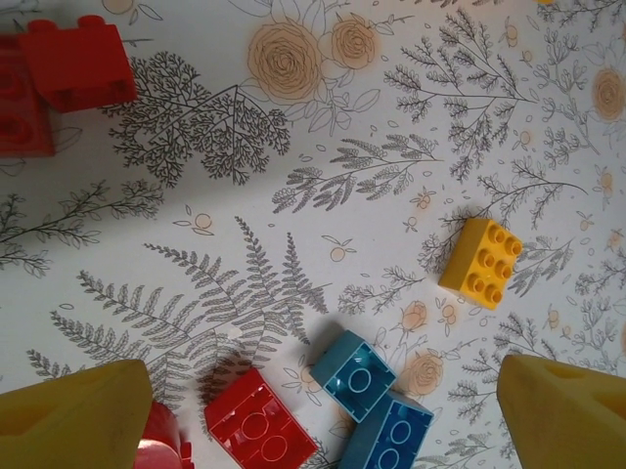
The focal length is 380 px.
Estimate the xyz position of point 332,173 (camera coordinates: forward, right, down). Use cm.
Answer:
(20.7, 0.8, -3.3)

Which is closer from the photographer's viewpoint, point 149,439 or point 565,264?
point 149,439

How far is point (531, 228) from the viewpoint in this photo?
0.877ft

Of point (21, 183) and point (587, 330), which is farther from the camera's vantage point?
point (587, 330)

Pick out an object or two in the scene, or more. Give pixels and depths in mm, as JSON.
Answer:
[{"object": "lone orange brick", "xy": [481, 262], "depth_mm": 223}, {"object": "fern-and-flower printed table", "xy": [294, 195], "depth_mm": 199}, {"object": "upturned red brick", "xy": [259, 430], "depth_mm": 176}]

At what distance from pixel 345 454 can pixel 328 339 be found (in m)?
0.066

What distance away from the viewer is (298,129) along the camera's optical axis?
0.198 metres

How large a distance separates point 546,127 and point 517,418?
0.246 meters

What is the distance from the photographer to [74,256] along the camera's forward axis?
0.535 feet

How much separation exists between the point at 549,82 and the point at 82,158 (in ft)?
0.965

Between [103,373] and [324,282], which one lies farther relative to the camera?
[324,282]

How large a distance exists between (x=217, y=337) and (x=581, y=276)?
0.898 ft

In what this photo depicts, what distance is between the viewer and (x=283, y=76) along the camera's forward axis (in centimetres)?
19.3

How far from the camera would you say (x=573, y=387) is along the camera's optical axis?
0.072 metres

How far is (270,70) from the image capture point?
19.1 cm

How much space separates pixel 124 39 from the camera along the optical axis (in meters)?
0.166

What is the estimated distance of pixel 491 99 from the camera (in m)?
0.247

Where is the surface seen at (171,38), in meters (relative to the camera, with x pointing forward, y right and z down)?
(0.173, -0.066, -0.090)
